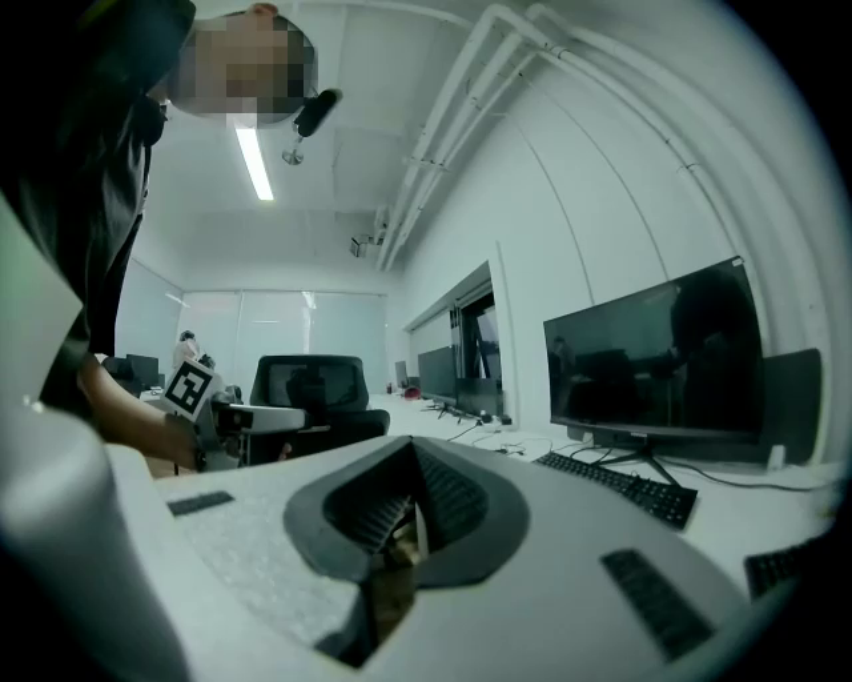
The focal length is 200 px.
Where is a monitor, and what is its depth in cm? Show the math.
Location: (435, 362)
Endpoints: (435, 350), (439, 400)
Apparent span = sqrt((439 - 435)^2 + (400 - 350)^2) = 50 px
Actual span: about 35.6 cm
Depth = focal length * actual span / apparent span = 200 * 35.6 / 50 = 142.4 cm
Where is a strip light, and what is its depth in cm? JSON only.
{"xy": [264, 192], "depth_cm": 141.3}
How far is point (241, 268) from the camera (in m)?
2.437
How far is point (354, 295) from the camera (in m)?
2.973
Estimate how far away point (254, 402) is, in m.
0.455
